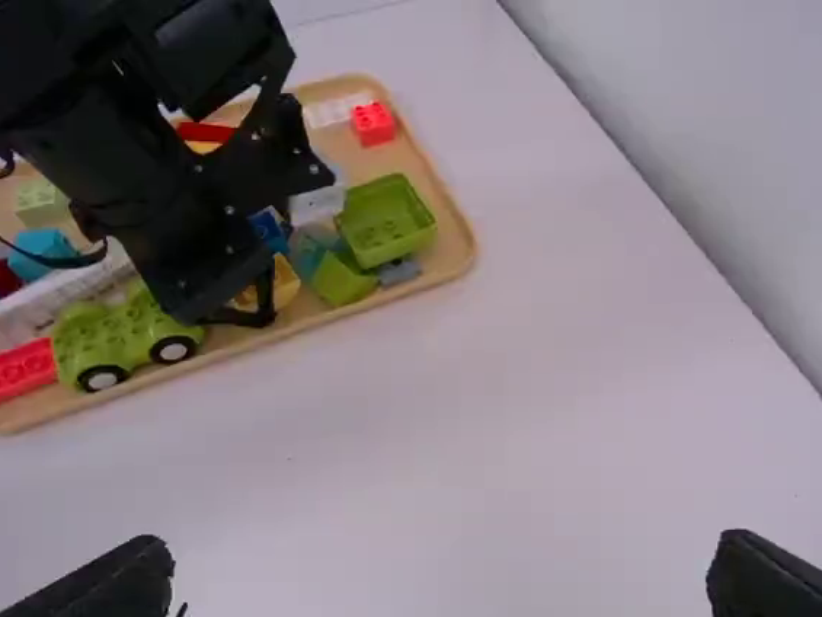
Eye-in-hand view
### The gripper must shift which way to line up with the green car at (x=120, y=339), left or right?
My answer: left.

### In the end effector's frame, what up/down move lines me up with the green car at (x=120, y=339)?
You'd move 3.3 in down.

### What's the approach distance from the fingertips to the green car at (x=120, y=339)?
Roughly 10.8 in ahead of the tips.

